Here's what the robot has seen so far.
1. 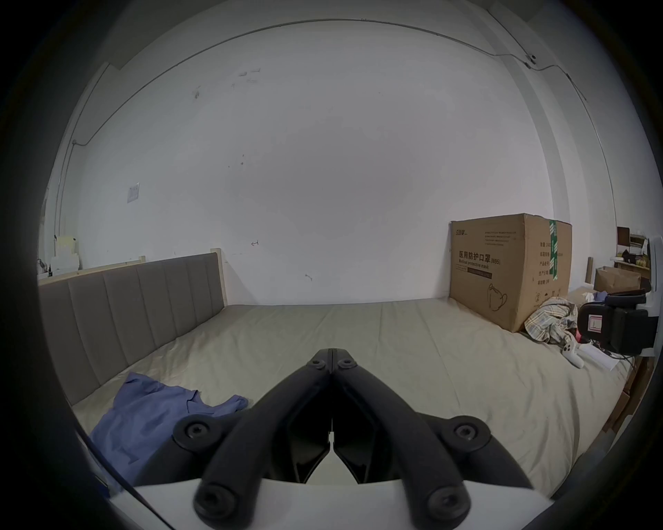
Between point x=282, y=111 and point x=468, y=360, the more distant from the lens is point x=282, y=111.
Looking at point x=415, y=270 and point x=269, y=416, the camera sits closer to point x=269, y=416.
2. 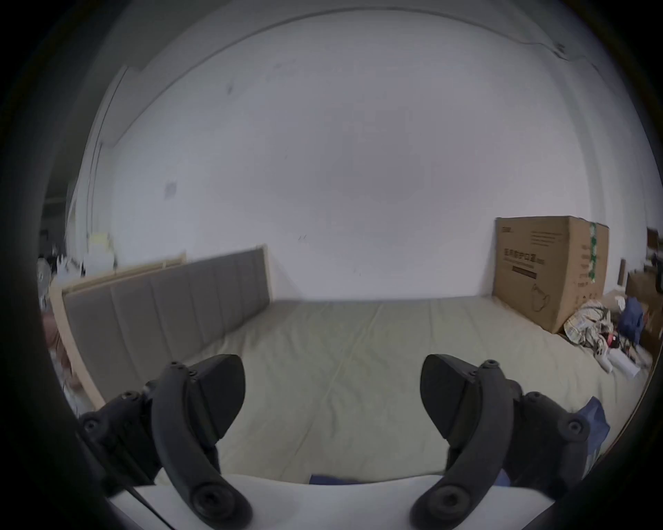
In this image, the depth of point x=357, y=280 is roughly 1188 millimeters.
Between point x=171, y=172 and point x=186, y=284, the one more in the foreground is point x=186, y=284.
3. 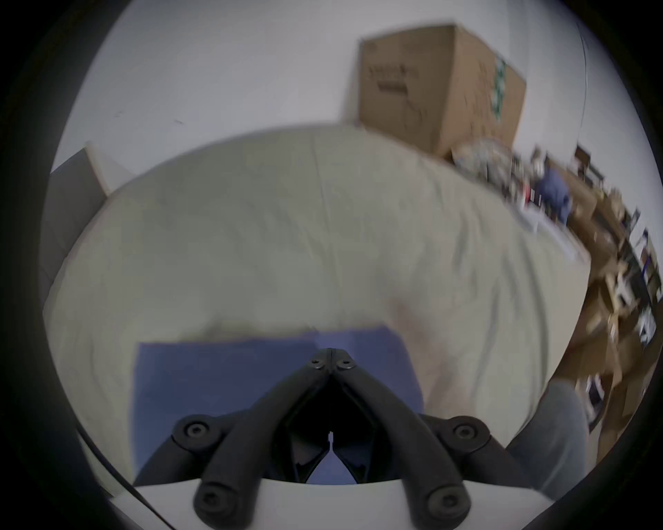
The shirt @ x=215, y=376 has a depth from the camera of 140 millimeters.
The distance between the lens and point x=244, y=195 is 317 millimeters.
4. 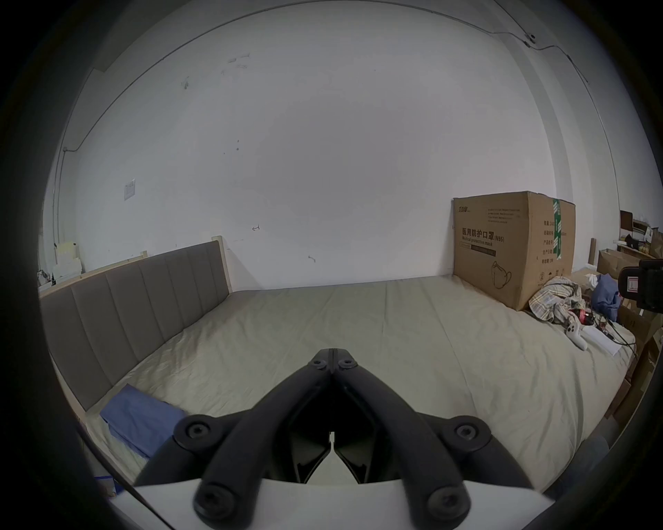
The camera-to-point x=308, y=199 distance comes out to 1096 millimeters.
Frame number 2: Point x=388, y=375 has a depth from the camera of 499 millimeters.
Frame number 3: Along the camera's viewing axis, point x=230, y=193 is 325 millimeters out.
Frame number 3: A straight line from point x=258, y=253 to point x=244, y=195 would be 156 millimeters long.
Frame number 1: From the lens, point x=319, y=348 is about 664 millimeters away.
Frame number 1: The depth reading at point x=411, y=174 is 1071 millimeters.
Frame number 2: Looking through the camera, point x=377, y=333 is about 761 millimeters away.
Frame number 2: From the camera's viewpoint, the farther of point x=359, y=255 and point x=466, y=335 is point x=359, y=255.
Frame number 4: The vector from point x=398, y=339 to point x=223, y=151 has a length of 1440 millimeters.
